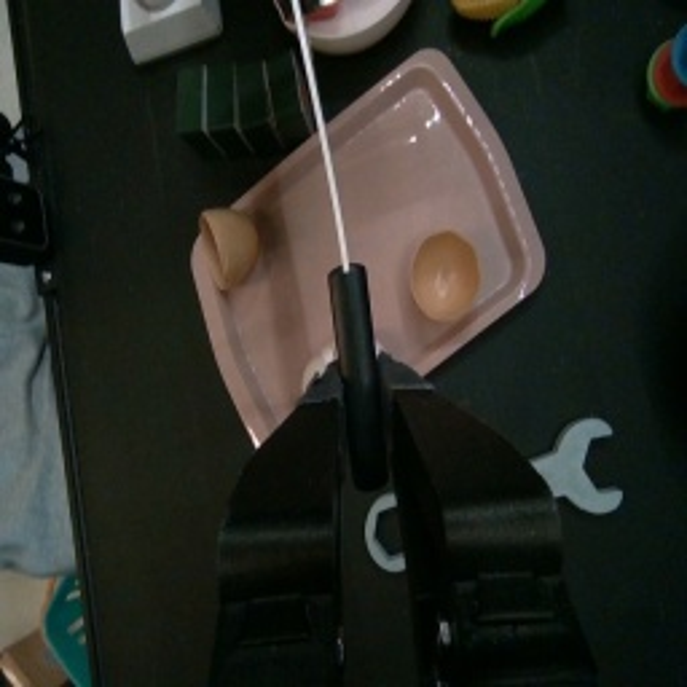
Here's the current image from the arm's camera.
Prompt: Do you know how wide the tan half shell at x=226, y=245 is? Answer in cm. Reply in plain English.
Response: The tan half shell at x=226, y=245 is roughly 4.0 cm across.

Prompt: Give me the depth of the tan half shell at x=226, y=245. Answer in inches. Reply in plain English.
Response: In this image, the depth of the tan half shell at x=226, y=245 is roughly 10.8 in.

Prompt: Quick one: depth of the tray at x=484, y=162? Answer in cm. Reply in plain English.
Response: From the lens, the tray at x=484, y=162 is about 28.1 cm away.

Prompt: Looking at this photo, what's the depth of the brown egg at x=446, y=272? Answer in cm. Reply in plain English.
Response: The camera sees the brown egg at x=446, y=272 at a depth of 25.8 cm.

